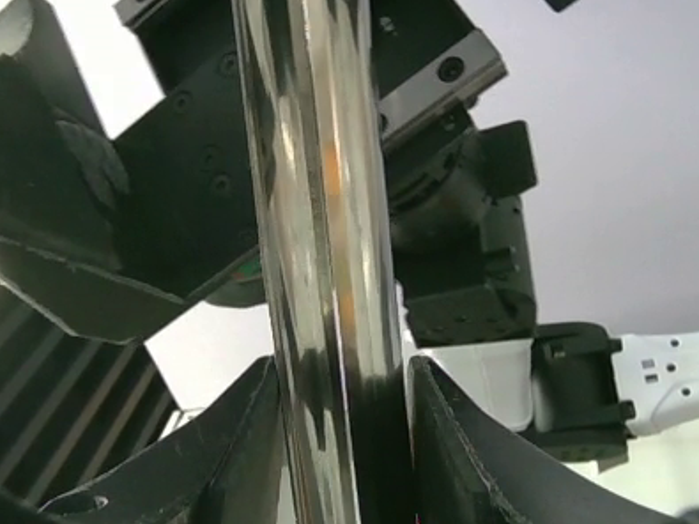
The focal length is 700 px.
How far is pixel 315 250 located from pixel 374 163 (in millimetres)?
20

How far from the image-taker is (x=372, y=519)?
11.9 cm

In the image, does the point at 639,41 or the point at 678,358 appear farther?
the point at 639,41

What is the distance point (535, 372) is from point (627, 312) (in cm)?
34.8

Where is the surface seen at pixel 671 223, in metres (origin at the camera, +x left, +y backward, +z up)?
(-0.339, -0.728, 0.040)

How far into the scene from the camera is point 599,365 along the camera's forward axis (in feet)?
1.631

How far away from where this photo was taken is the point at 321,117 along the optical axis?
118 millimetres

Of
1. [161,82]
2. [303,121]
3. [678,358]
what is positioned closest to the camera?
[303,121]

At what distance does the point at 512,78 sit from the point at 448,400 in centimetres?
61.4

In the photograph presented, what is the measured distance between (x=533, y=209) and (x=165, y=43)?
1.980 feet

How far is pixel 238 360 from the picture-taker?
0.943m

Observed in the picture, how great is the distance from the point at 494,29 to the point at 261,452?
61.9 cm

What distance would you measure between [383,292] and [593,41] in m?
0.596

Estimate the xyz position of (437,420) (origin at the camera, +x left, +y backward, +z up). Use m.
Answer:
(-0.013, -0.100, -0.023)

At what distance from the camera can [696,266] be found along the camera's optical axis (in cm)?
75.2

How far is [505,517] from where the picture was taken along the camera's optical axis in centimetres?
5.7

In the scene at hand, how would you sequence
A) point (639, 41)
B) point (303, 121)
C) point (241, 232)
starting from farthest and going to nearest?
point (639, 41)
point (241, 232)
point (303, 121)

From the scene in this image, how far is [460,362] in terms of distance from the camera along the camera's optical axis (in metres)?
0.373

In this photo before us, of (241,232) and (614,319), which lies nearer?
(241,232)

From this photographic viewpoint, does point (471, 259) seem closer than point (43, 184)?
No

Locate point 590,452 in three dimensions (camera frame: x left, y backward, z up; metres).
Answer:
(-0.172, -0.493, -0.136)

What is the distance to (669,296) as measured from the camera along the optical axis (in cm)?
77.9

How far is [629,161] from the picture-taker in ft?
2.291
